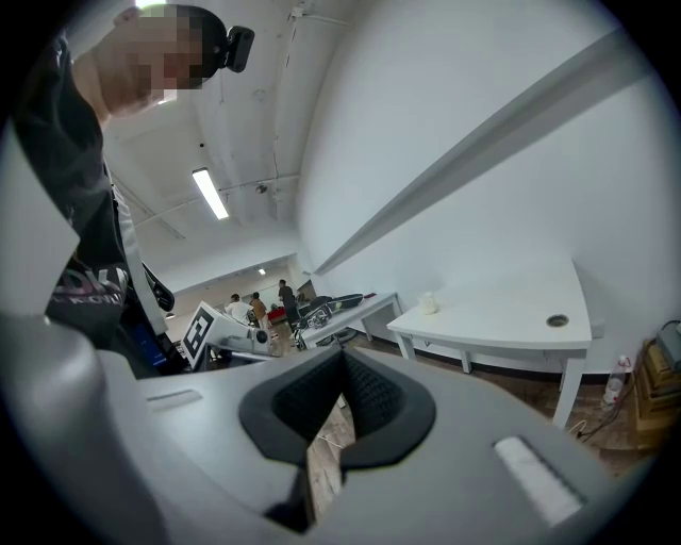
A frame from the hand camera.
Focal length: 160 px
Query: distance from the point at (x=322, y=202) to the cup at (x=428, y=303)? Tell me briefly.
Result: Roughly 1.9 meters.
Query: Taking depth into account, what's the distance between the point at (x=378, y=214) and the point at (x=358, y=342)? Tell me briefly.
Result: Estimated: 2.0 meters.
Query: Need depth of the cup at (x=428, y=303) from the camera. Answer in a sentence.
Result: The depth is 0.7 meters.
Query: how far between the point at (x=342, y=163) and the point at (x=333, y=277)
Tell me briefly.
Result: Around 2.0 meters, point to point.
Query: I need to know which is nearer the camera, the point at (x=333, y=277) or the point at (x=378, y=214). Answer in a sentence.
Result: The closer one is the point at (x=378, y=214).
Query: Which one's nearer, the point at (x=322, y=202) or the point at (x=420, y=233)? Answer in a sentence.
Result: It looks like the point at (x=420, y=233) is nearer.
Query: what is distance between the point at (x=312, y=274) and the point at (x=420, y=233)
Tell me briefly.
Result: About 3.0 meters.
